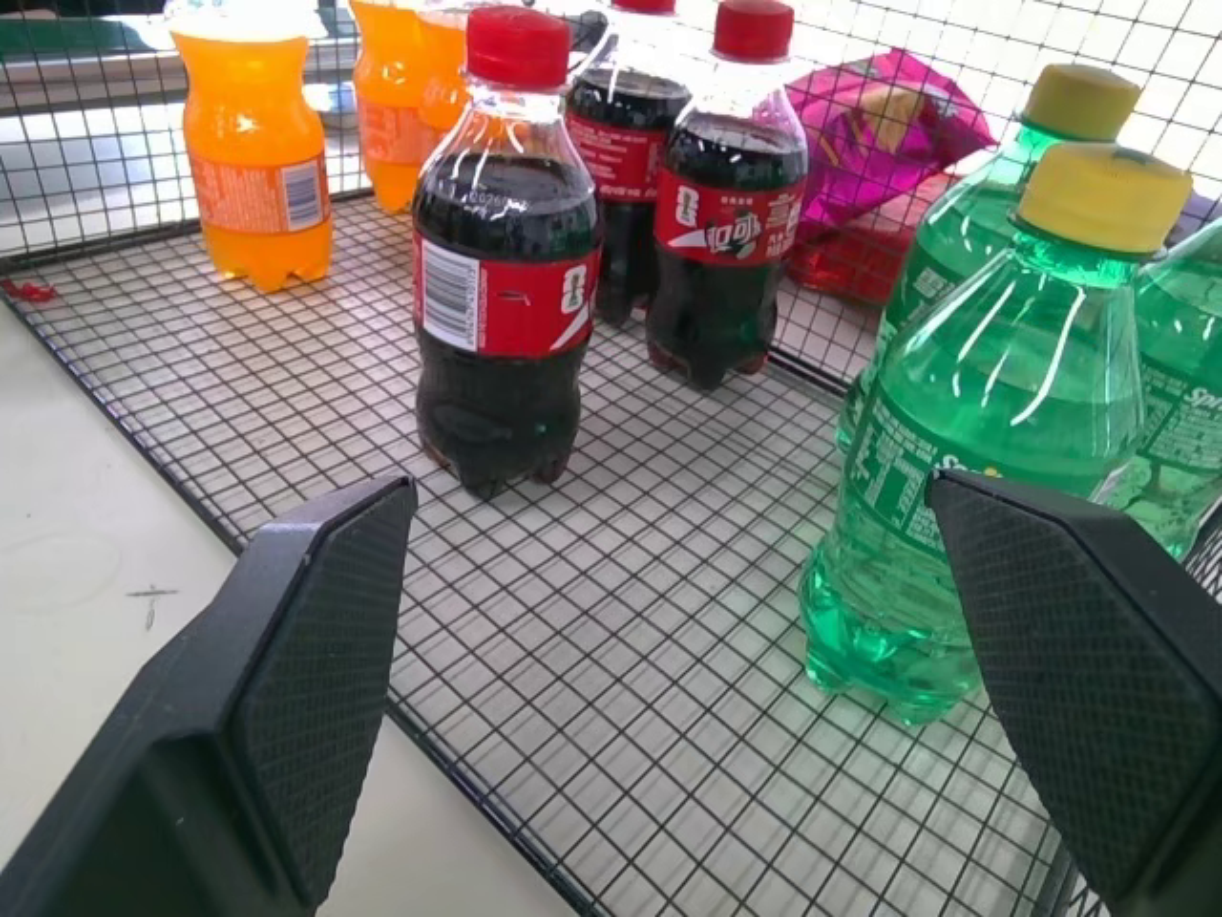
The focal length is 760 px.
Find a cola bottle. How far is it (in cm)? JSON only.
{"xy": [503, 209], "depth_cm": 22.7}
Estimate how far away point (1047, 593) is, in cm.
7.7
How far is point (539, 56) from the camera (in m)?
0.213
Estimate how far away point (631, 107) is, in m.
0.331
